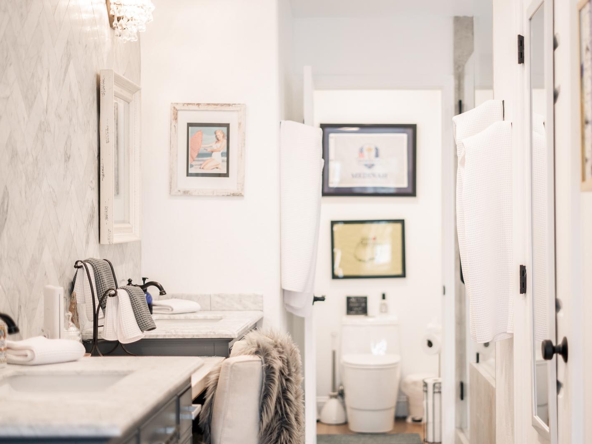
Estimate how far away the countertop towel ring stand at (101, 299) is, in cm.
206.2
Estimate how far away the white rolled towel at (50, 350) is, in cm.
168.9
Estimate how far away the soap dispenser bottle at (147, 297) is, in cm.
261.9
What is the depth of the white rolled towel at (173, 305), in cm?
267.4
